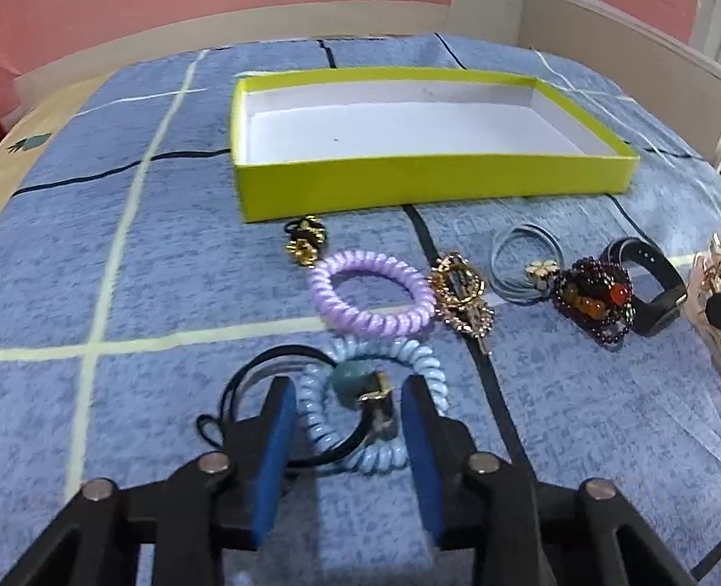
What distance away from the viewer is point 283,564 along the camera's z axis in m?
0.099

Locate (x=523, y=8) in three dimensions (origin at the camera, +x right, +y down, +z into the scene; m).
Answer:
(0.646, -1.096, 1.148)

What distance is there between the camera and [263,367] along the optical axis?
0.146 meters

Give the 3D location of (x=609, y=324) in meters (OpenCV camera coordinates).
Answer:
(0.113, 0.015, 0.155)

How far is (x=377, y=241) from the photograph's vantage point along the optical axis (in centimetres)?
19.5

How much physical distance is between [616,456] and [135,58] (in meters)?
1.613

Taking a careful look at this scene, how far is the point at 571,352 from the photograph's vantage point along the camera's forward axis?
0.508 feet

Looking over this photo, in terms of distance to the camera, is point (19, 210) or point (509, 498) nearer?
point (509, 498)

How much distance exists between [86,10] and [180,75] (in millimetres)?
1183

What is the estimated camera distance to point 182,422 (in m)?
0.128

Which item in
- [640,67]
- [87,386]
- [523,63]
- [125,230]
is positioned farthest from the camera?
[640,67]

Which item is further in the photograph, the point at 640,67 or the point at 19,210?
the point at 640,67

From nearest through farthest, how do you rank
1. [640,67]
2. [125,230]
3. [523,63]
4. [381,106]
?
[125,230] → [381,106] → [523,63] → [640,67]

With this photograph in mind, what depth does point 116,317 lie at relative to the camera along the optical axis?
15.6 cm

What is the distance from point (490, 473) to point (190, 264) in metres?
0.161

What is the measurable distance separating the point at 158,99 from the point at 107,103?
7.3cm

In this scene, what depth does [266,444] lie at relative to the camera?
0.084 metres

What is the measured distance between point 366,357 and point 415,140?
180mm

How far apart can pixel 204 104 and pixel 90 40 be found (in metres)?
1.302

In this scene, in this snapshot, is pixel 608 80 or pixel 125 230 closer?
pixel 125 230

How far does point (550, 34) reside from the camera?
1058mm

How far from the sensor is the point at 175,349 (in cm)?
14.8

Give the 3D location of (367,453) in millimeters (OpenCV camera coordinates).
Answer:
(3, 51, 120)
